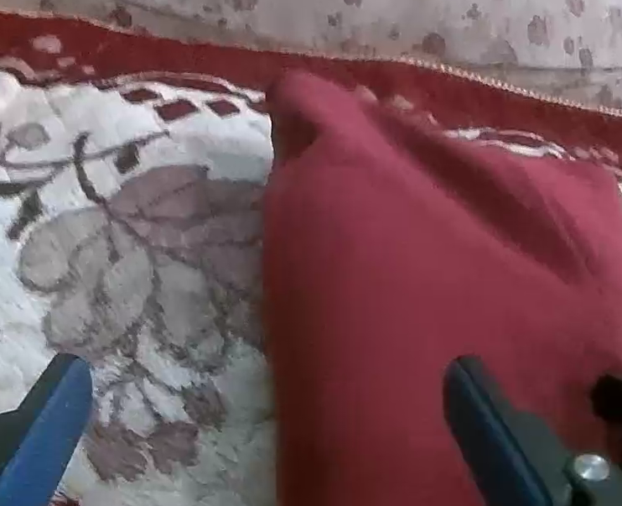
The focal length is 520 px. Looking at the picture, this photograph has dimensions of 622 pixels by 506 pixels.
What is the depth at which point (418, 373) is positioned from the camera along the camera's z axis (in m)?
0.164

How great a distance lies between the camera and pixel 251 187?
0.287m

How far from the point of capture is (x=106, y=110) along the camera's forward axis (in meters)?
0.311

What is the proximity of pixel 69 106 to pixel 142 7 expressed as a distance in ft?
0.555

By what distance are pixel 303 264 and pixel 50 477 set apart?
11.9cm

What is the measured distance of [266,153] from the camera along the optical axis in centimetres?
31.4

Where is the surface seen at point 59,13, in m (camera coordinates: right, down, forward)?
(-0.235, -0.225, 0.406)

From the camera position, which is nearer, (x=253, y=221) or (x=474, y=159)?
(x=474, y=159)

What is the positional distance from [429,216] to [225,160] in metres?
0.139

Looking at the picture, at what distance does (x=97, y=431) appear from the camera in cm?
18.3

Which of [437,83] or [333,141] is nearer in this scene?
[333,141]

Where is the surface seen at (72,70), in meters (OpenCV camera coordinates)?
(-0.179, -0.137, 0.341)

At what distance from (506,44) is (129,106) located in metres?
0.363

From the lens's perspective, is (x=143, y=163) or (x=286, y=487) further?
(x=143, y=163)

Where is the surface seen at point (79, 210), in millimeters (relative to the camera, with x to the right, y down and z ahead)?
(-119, -21, 247)

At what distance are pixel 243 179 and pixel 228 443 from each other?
153 mm

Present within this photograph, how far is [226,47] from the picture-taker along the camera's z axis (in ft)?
1.401

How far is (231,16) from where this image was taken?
0.425 metres

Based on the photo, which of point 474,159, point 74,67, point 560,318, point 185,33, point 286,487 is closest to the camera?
point 286,487

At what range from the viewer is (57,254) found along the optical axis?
0.737 feet

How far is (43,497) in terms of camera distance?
8.0 cm

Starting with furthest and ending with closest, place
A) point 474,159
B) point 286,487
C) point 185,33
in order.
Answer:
point 185,33 → point 474,159 → point 286,487

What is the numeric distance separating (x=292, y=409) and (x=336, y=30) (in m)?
0.381
